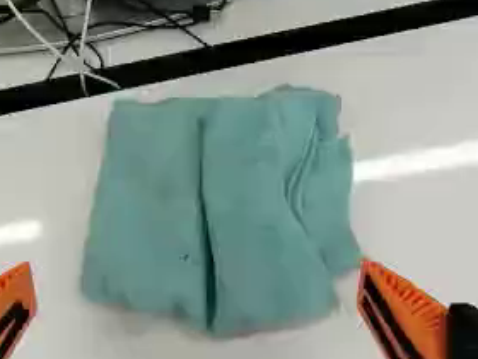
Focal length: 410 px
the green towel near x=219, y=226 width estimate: 21.2 centimeters.
